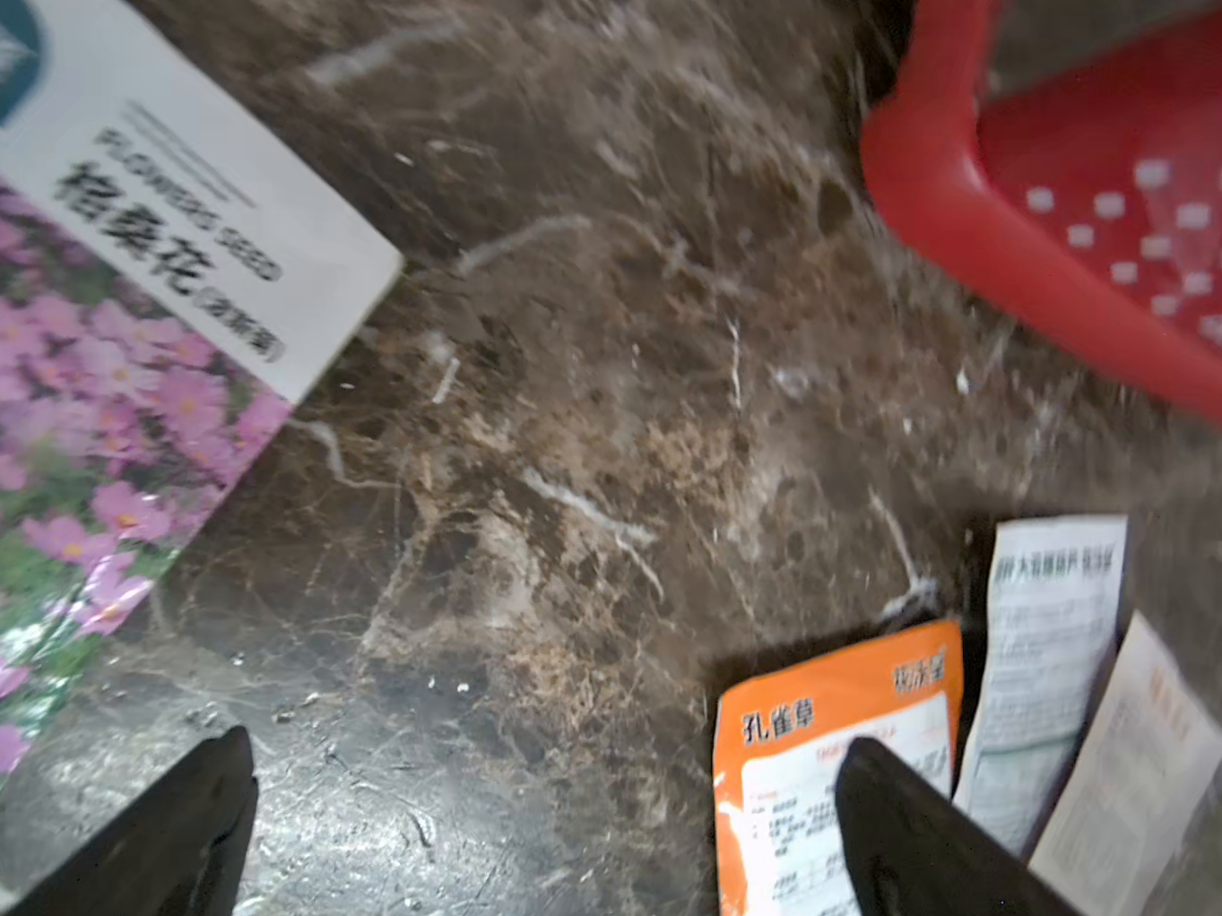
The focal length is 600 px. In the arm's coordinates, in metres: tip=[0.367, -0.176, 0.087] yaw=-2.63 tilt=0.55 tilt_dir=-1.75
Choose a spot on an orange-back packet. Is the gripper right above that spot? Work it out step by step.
Orange-back packet: pixel (880, 688)
Going straight down, the gripper lands at: (437, 616)
Offset right in the image ~ 0.155 m
Offset up in the image ~ -0.041 m
Image right, in the arm's axes = (cos(yaw), sin(yaw)) = (cos(-2.63), sin(-2.63)) = (-0.872, -0.490)
Image up, in the arm's axes = (-sin(yaw), cos(yaw)) = (0.490, -0.872)
Move = offset right * image right + offset up * image up = 0.155 * (-0.872, -0.490) + (-0.041) * (0.490, -0.872) = (-0.155, -0.040) m
Target = tip + move = (0.367, -0.176) + (-0.155, -0.040) = (0.212, -0.216) m
Length of the move = sqrt((-0.155)**2 + (-0.040)**2) = 0.160 m
Lined up (within 0.02 m)? 0.160 >= 0.02, so no
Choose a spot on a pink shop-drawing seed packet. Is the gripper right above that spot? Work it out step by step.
Pink shop-drawing seed packet: pixel (26, 281)
Going straight down, the gripper lands at: (437, 616)
Offset right in the image ~ -0.086 m
Offset up in the image ~ 0.078 m
Image right, in the arm's axes = (cos(yaw), sin(yaw)) = (cos(-2.63), sin(-2.63)) = (-0.872, -0.490)
Image up, in the arm's axes = (-sin(yaw), cos(yaw)) = (0.490, -0.872)
Move = offset right * image right + offset up * image up = -0.086 * (-0.872, -0.490) + 0.078 * (0.490, -0.872) = (0.113, -0.026) m
Target = tip + move = (0.367, -0.176) + (0.113, -0.026) = (0.480, -0.202) m
Length of the move = sqrt(0.113**2 + (-0.026)**2) = 0.116 m
Lined up (within 0.02 m)? 0.116 >= 0.02, so no
